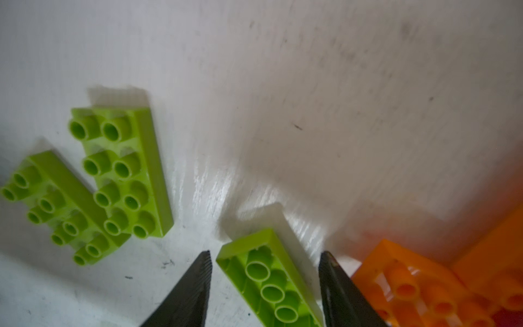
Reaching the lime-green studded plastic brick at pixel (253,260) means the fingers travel 7 millimeters left, 5 millimeters up and 2 millimeters back.
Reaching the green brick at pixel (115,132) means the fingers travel 70 millimeters left, 61 millimeters up and 17 millimeters forward.
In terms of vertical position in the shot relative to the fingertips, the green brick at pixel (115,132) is further up.
